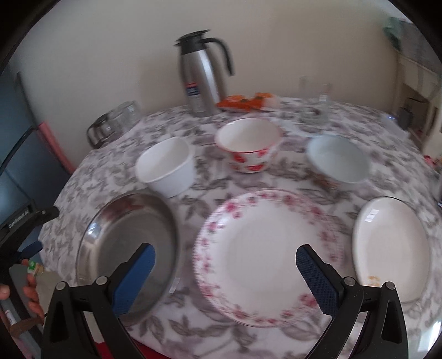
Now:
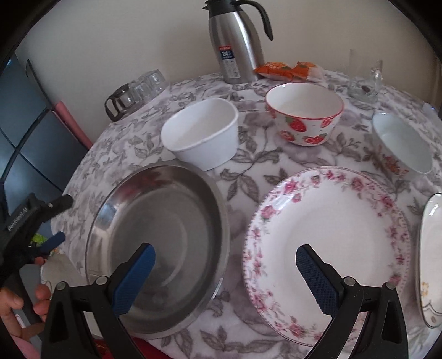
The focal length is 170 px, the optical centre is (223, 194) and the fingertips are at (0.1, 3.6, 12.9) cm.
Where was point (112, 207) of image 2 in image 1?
[99, 225]
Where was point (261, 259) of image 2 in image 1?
[209, 261]
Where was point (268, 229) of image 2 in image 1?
[214, 239]
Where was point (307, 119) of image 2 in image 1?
[244, 153]
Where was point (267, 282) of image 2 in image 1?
[215, 278]
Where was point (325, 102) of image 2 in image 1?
[263, 135]
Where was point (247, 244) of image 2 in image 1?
[196, 249]
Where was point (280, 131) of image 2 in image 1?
[228, 162]
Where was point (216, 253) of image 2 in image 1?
[175, 259]
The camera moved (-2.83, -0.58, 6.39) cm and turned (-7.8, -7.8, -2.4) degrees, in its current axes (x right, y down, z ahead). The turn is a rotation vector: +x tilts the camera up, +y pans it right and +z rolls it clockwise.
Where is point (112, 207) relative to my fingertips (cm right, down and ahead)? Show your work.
In image 1: (99, 225)
Lens distortion: too large to triangulate
Estimated depth: about 23.9 cm
Right of the camera: about -18.5 cm
Down from the camera: about 2.1 cm
Offset = (right, down, depth) - fingertips = (-18.5, 2.1, 23.9) - (0.1, 3.6, 12.9) = (-18.6, -1.5, 11.0) cm
Between the fingers? no
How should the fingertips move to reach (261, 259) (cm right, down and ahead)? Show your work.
In image 1: (209, 261)
Lens distortion: too large to triangulate
Estimated depth: about 15.1 cm
Right of the camera: about 3.6 cm
Down from the camera: about 6.2 cm
Offset = (right, down, depth) - fingertips = (3.6, 6.2, 15.1) - (0.1, 3.6, 12.9) = (3.5, 2.6, 2.2) cm
Between the fingers? no
